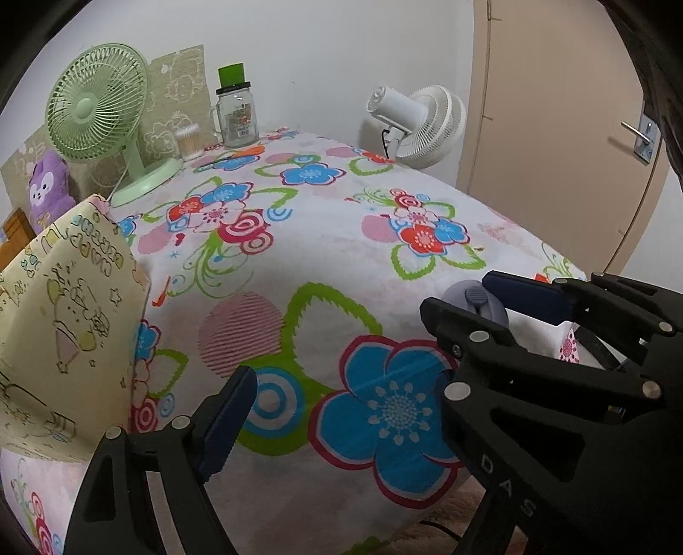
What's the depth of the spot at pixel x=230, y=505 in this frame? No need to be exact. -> Roughly 0.09 m.
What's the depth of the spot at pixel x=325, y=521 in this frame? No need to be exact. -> Roughly 0.08 m.
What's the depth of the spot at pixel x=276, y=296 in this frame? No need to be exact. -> Roughly 0.17 m.
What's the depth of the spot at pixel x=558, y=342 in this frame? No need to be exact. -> Roughly 0.14 m.
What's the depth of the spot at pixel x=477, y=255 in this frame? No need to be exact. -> Roughly 0.19 m.
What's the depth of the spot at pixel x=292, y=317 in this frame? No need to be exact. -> Roughly 0.16 m.
